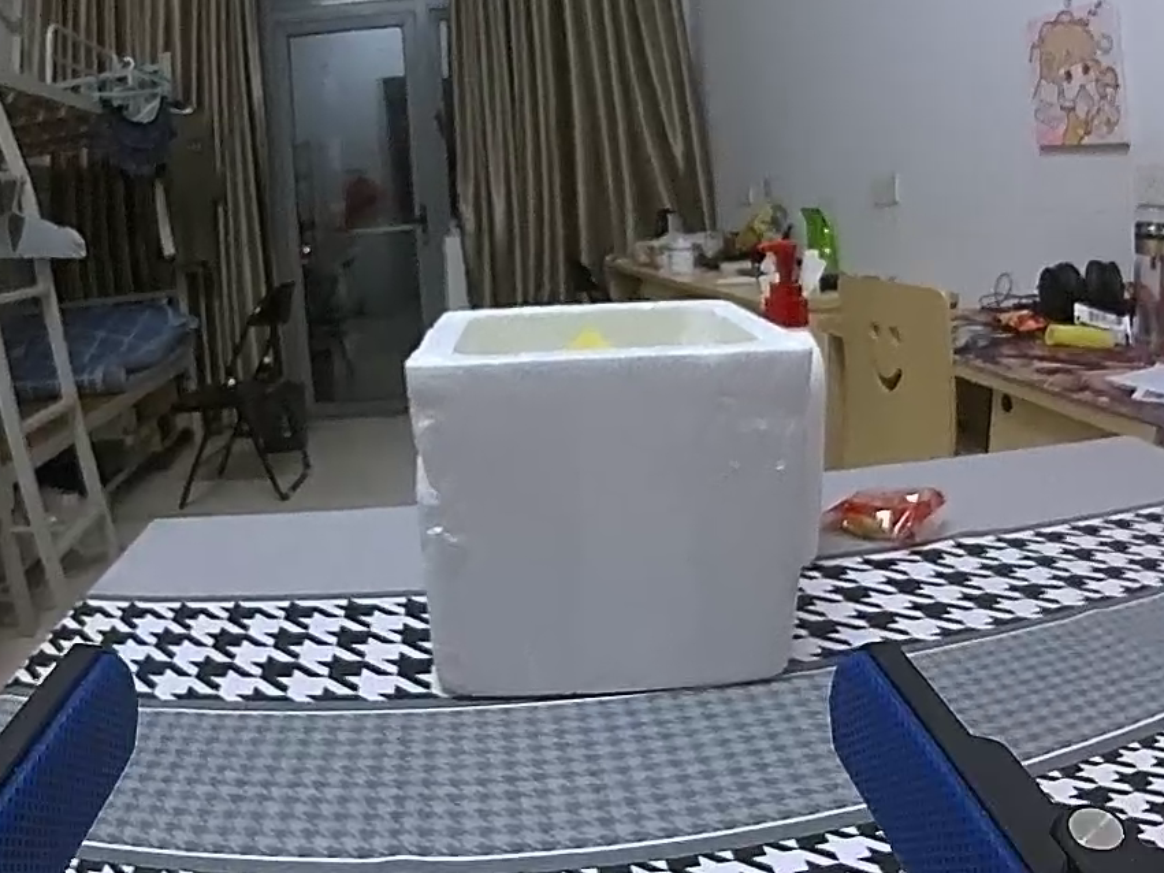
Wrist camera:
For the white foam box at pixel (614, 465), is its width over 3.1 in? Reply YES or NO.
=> YES
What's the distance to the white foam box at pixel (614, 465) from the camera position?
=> 0.347 m, roughly.
